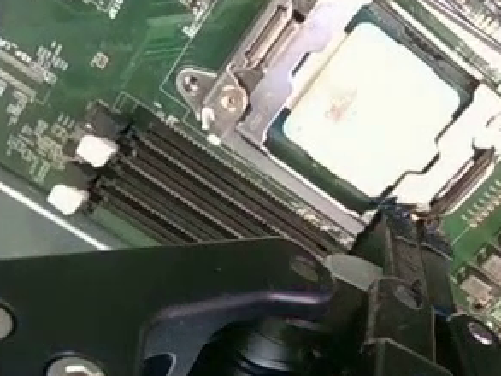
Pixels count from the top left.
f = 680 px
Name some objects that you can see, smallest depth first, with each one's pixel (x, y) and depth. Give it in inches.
black memory slot: [175, 158], 8.5 in
black memory slot: [108, 197], 8.7 in
black memory slot: [175, 207], 8.9 in
black memory slot: [235, 224], 9.1 in

